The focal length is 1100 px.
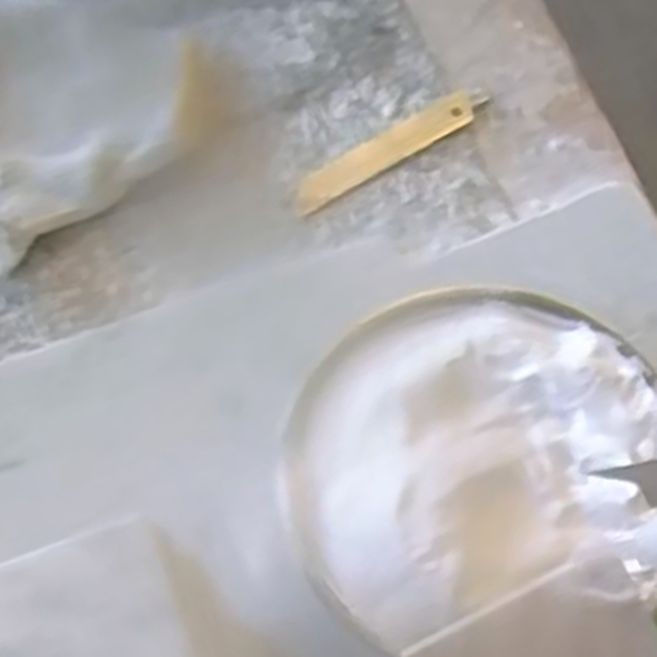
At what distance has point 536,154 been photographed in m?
0.523

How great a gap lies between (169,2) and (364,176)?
0.131m

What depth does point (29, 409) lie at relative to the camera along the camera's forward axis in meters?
0.458

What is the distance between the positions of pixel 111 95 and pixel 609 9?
1.025 meters

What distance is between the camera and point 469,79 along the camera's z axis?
54.0cm

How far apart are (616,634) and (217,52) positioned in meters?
0.332

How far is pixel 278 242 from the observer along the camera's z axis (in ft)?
1.634

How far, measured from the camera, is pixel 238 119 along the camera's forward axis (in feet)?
1.707

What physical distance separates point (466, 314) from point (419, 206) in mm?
96

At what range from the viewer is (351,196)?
0.507 metres

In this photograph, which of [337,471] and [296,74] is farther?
[296,74]

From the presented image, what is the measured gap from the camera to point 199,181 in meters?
0.513

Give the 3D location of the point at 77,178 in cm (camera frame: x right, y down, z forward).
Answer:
(-11.0, -6.6, 51.2)

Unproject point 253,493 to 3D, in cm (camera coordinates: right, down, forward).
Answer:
(-3.0, 6.6, 44.2)

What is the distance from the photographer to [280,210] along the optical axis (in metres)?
0.504

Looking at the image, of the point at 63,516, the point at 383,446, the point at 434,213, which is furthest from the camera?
the point at 434,213

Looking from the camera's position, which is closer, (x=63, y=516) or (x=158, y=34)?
(x=63, y=516)

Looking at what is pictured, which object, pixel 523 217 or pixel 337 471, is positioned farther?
pixel 523 217

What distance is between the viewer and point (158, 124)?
0.522m

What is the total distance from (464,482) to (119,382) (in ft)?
0.514

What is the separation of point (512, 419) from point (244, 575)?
0.396 ft

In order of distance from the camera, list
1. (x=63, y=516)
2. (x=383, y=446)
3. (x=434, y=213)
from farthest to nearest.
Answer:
1. (x=434, y=213)
2. (x=63, y=516)
3. (x=383, y=446)

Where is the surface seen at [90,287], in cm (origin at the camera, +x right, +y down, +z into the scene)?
(-10.3, -1.7, 49.7)
